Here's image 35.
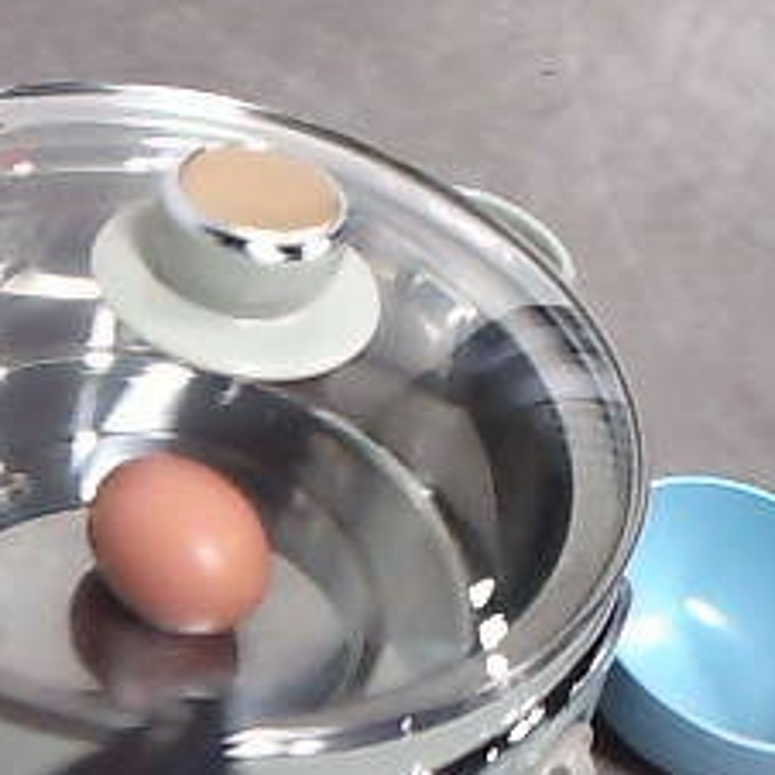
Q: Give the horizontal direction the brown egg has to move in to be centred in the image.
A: right
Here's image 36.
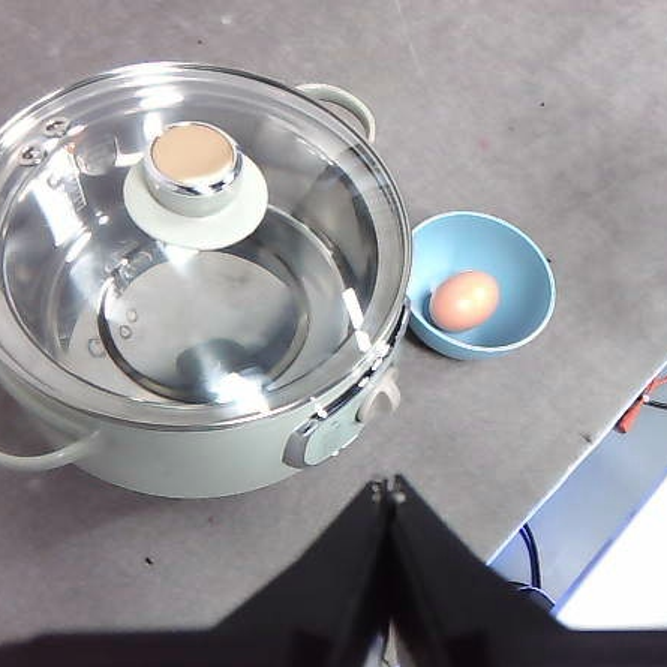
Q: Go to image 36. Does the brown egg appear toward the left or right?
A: right
